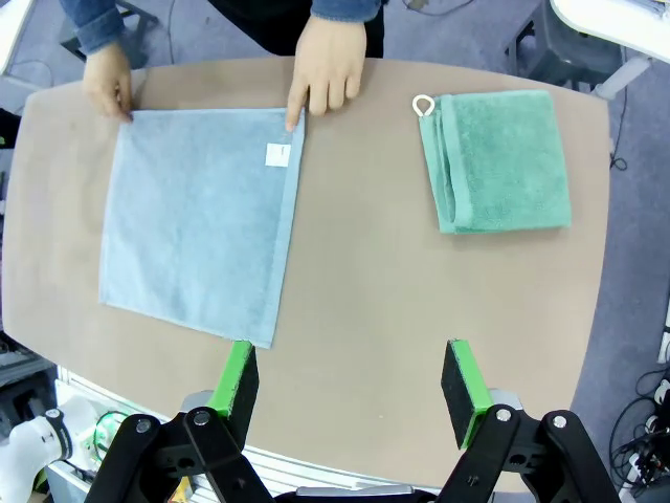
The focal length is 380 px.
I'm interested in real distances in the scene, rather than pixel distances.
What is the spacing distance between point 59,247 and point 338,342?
582 millimetres

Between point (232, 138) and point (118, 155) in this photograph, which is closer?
point (232, 138)

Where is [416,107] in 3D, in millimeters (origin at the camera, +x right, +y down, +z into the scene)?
(108, -204, 476)

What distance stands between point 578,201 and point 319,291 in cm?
37.8

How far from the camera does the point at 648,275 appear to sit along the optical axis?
3.830 ft

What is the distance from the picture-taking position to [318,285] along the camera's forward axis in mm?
511

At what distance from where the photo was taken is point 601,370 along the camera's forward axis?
122.4 centimetres

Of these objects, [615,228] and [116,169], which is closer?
[116,169]

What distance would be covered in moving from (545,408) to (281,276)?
423 millimetres

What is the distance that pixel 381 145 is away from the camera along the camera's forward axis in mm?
490

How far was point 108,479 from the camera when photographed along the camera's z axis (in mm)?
71

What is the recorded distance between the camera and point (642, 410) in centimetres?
117.3

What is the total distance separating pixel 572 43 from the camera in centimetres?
82.1

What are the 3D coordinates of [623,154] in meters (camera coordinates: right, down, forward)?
(1.153, -0.420, 1.171)

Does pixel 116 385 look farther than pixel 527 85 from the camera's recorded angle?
Yes

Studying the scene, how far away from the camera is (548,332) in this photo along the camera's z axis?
0.45 metres

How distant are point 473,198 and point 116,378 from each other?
0.66 m

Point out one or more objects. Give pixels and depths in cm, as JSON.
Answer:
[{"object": "pale grey-blue towel", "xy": [199, 225], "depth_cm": 54.5}, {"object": "mint green towel", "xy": [500, 157], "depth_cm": 43.7}]
